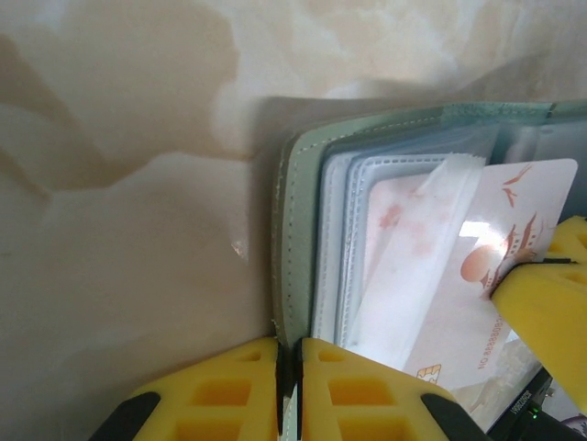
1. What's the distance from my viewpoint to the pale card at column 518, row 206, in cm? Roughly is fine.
10
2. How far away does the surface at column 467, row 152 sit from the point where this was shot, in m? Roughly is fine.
0.10
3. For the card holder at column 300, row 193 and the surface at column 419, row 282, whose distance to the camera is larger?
surface at column 419, row 282
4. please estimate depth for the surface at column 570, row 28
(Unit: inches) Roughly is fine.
6
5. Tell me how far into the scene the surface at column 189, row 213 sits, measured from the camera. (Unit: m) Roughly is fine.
0.07
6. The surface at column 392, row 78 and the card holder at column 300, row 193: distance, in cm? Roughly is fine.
4
